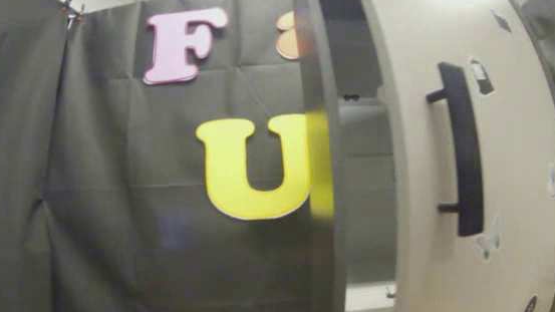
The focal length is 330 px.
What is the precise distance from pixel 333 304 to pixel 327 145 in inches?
8.84

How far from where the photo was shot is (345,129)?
71.5cm

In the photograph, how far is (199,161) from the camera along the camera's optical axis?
0.960 metres

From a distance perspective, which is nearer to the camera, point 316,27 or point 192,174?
point 316,27

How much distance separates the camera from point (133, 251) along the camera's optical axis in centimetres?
88.2

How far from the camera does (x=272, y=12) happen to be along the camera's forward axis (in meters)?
1.115

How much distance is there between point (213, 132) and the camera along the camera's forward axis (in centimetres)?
97.4

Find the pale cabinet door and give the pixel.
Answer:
[424, 277]

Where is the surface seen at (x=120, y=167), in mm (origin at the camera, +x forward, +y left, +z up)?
(947, 504, -35)

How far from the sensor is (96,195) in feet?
2.984

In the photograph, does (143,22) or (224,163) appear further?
(143,22)

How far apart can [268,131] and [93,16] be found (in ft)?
3.252

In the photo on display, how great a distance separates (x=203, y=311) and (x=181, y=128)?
0.662 m

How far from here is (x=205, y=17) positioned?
1111 mm

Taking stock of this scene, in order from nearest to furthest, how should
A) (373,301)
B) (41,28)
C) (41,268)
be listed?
(373,301), (41,268), (41,28)

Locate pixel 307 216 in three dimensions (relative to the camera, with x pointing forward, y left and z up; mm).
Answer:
(918, -91, -197)

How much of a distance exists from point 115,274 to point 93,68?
0.866m

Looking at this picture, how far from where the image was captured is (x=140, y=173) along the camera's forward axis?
945 millimetres
